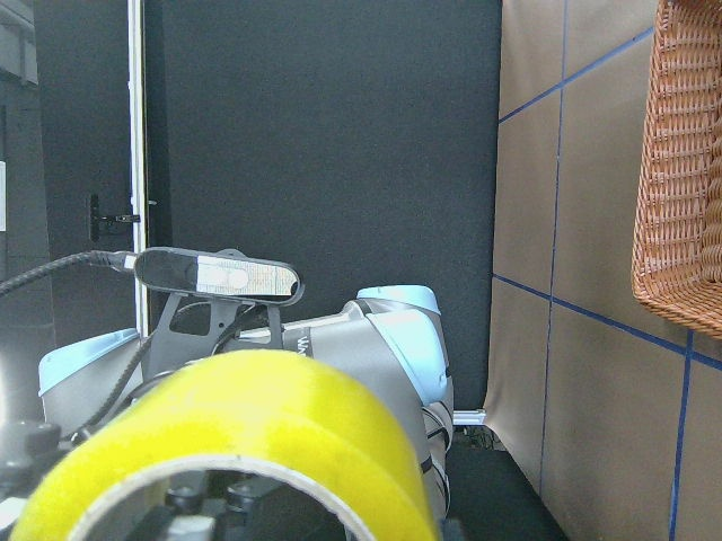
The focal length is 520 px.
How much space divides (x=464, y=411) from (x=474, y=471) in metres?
0.240

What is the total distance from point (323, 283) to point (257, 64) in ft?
1.970

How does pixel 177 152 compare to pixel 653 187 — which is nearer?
pixel 653 187

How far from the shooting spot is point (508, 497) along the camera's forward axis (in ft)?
3.608

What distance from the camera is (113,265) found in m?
0.280

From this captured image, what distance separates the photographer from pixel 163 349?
0.998 ft

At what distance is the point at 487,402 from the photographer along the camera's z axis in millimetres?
1433

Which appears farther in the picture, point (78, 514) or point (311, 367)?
point (311, 367)

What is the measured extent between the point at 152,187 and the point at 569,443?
1.166 m

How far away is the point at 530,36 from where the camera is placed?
112.8cm

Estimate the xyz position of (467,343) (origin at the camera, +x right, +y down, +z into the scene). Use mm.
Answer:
(291, 206, 1445)

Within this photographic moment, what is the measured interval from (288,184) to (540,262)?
2.271ft

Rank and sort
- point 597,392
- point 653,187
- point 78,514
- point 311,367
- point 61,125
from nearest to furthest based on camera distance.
point 78,514, point 311,367, point 653,187, point 597,392, point 61,125

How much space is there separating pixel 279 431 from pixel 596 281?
802 millimetres

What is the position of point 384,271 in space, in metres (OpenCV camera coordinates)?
(0.060, 0.006, 1.431)

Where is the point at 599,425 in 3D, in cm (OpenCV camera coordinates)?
(36.6, 24.2, 80.4)

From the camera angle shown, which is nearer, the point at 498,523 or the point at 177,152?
the point at 498,523

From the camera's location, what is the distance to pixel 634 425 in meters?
0.708

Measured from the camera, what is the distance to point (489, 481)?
3.853 ft

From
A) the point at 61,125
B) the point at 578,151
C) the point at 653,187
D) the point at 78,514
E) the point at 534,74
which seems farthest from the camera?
the point at 61,125

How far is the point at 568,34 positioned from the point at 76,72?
116.6cm

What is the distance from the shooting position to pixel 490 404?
1406 millimetres

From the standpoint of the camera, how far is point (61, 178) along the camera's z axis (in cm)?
135.1
